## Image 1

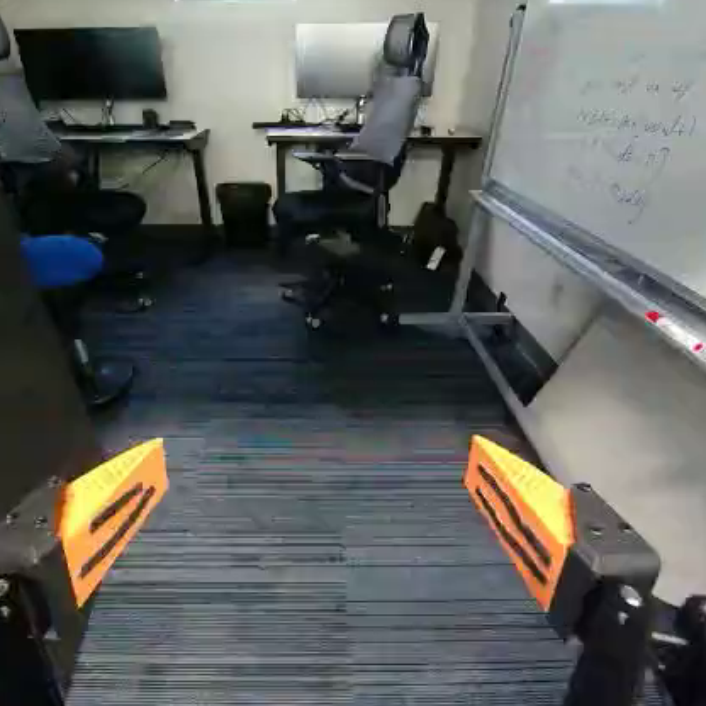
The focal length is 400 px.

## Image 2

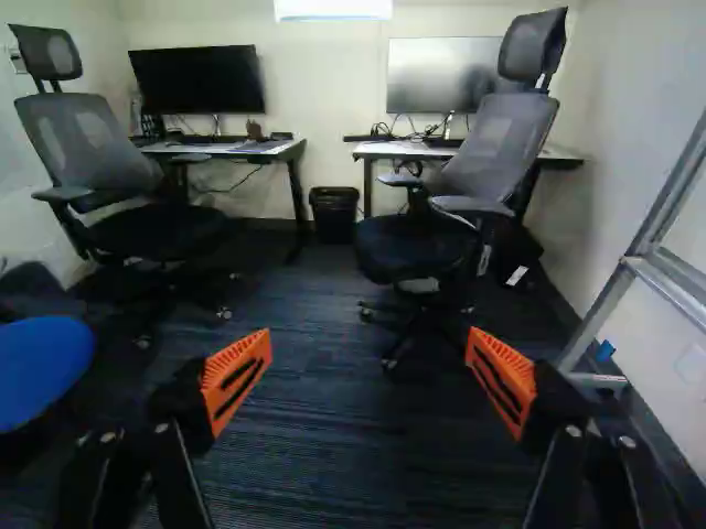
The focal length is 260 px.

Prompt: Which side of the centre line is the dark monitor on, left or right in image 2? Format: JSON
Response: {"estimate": "left"}

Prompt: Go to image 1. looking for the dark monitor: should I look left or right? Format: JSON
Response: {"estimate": "left"}

